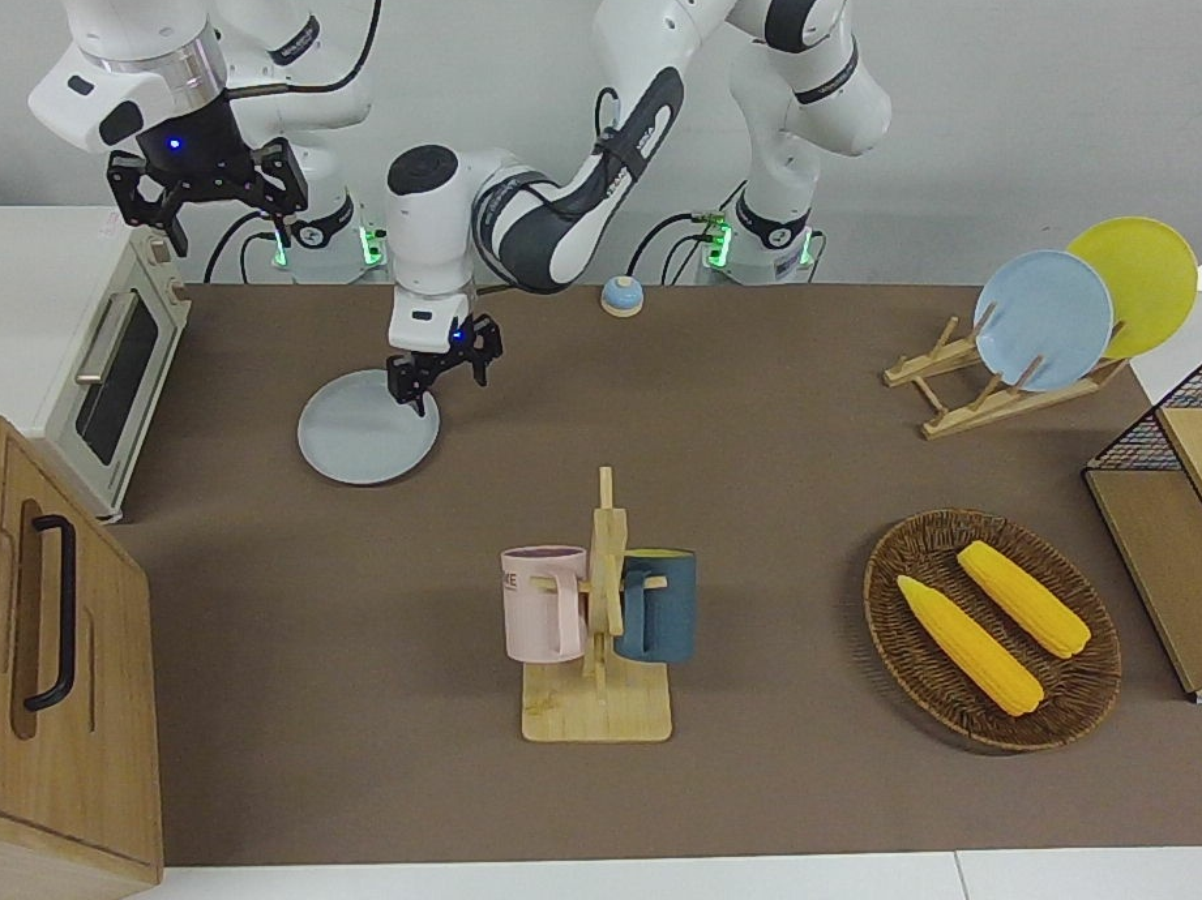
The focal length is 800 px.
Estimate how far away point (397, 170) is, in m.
0.77
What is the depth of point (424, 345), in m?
0.84
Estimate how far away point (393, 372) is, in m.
0.95
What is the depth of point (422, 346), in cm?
84.3
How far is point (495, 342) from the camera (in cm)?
100.5
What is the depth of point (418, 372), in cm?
98.1
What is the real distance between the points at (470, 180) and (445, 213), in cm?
4.8
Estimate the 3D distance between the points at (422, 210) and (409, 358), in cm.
22.6
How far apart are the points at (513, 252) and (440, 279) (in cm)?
9.3
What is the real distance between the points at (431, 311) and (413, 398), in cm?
16.3
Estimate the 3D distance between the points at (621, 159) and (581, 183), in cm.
4.6
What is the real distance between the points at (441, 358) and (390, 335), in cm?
12.0
